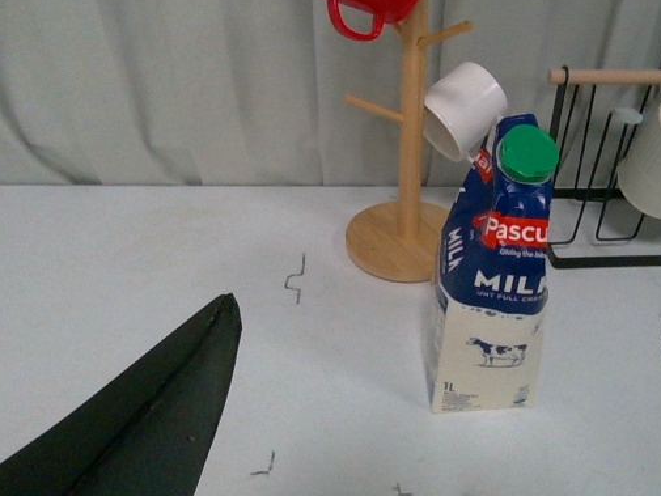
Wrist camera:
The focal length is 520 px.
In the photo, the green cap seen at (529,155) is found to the right of the gripper.
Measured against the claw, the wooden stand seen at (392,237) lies left.
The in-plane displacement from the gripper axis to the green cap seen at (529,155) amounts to 60mm to the right and 50mm down.
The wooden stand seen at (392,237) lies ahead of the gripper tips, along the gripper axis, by 355mm.
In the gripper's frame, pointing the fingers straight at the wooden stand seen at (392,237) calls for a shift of 13mm to the left and 235mm down.
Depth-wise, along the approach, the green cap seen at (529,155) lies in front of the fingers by 166mm.
